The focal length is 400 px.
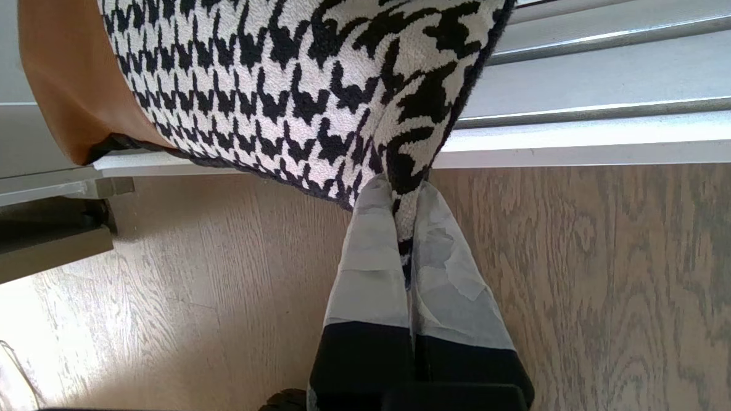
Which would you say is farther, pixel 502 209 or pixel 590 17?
pixel 502 209

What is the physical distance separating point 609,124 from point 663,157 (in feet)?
0.135

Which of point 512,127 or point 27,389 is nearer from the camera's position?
point 512,127

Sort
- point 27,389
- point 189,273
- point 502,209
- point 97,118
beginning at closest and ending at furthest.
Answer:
point 97,118, point 502,209, point 189,273, point 27,389

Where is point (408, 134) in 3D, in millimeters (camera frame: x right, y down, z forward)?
(13, -21, 119)

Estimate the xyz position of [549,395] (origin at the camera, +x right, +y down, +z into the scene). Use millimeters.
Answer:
(173, 179, 372)

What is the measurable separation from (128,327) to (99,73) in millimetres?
664

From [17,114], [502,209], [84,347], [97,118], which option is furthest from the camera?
[84,347]

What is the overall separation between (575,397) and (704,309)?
131 millimetres

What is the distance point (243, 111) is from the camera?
18.5 cm

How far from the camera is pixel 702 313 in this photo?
29.8 centimetres

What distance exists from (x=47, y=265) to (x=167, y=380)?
0.284m

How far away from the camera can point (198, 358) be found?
644 millimetres

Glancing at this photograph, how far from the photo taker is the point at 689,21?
0.697ft

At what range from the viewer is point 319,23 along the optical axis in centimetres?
14.2

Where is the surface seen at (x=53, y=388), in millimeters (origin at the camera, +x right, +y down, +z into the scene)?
(-894, 525, 1111)

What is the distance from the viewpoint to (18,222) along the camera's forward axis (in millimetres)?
676

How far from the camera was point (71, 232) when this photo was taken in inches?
25.59

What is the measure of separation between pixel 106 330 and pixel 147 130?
75.7 cm

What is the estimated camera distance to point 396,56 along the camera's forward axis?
0.122 m

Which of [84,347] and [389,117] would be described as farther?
[84,347]

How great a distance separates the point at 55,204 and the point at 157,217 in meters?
0.289

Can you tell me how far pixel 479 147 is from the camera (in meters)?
0.288
